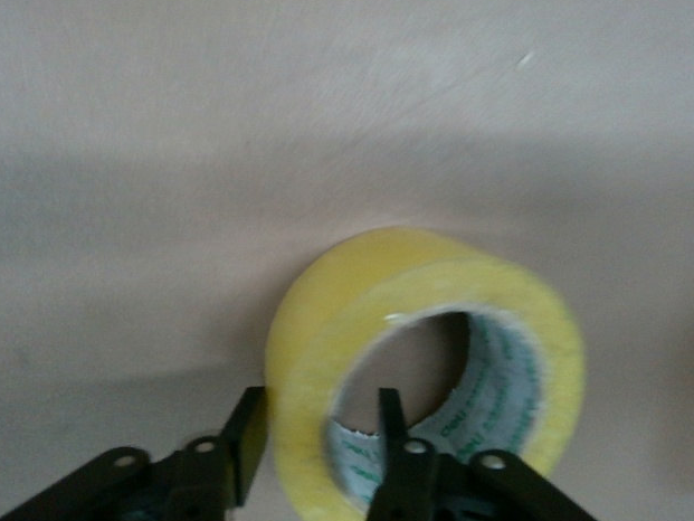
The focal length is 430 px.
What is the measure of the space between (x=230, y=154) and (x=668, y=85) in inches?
7.22

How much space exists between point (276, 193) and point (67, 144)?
6.5 cm

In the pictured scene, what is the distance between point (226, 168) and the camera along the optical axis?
0.145m

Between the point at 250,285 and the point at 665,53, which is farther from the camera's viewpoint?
the point at 665,53

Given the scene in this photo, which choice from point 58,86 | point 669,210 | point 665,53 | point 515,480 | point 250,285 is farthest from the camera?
point 669,210

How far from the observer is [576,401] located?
0.149 meters

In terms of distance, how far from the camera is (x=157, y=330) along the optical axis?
15.2 cm

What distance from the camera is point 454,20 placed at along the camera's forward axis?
152 mm

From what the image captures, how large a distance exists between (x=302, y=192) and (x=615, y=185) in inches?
5.43

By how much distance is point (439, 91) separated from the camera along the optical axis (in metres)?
0.157

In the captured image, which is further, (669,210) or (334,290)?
(669,210)

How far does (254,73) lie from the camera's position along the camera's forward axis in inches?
5.49

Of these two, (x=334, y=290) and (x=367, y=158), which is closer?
(x=334, y=290)

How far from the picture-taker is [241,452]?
12.4cm

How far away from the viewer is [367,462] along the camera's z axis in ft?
0.516

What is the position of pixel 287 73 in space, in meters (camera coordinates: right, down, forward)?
(-0.019, -0.061, 0.142)

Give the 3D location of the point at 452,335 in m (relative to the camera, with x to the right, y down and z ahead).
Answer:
(0.044, 0.032, 0.182)

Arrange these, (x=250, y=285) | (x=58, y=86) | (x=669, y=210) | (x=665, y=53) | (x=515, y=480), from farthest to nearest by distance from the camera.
(x=669, y=210) > (x=665, y=53) > (x=250, y=285) > (x=58, y=86) > (x=515, y=480)

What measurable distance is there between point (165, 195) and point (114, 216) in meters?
0.017

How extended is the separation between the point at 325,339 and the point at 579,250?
0.133 meters

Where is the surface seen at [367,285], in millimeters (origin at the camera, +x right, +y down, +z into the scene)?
(6, 7, 123)

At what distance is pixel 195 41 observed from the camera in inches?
5.23

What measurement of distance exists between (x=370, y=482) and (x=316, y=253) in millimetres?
81
